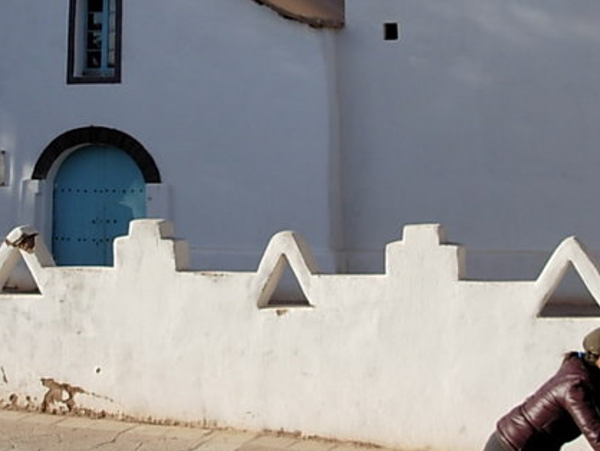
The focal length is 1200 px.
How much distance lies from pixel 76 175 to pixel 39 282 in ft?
22.5

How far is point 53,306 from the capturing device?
937cm

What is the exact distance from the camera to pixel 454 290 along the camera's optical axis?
8.20m

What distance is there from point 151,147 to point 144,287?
6.78 m

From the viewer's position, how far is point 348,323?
27.9 ft

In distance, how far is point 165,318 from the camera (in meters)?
9.00

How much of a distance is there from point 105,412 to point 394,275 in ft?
8.46

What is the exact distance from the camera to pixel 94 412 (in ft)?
30.4

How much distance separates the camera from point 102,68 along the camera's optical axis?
1597 centimetres

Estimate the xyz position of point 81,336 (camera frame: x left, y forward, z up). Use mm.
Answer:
(1701, 9288, -864)

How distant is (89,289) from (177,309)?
775 millimetres

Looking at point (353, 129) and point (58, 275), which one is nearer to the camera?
point (58, 275)

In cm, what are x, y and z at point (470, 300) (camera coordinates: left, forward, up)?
(-114, 817, -50)

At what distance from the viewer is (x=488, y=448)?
16.7ft

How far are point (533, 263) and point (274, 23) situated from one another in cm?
440

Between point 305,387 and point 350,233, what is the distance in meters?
7.23

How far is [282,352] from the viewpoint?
8.70 m

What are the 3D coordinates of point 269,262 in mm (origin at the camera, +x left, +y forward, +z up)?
(224, 8663, -263)

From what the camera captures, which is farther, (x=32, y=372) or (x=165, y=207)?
(x=165, y=207)

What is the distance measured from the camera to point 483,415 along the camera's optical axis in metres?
8.17

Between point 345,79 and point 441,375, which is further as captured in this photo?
point 345,79
